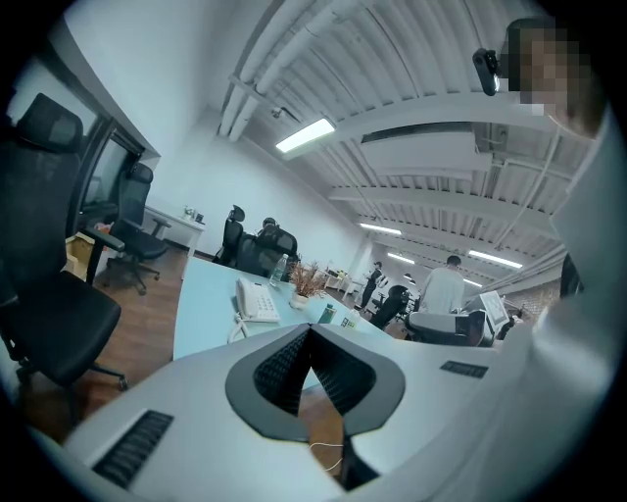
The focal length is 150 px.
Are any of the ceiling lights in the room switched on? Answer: Yes, several ceiling lights are switched on.
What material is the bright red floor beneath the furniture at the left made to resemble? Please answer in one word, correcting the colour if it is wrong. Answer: Brown
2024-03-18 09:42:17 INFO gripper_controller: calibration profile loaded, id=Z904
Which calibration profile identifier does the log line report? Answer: The log line reports the calibration profile identifier Z904.
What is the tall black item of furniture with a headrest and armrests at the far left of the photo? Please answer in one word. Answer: Chair
Tell me the distance from the camera to the telephone located at column 258, row 300. Answer: 0.58 m
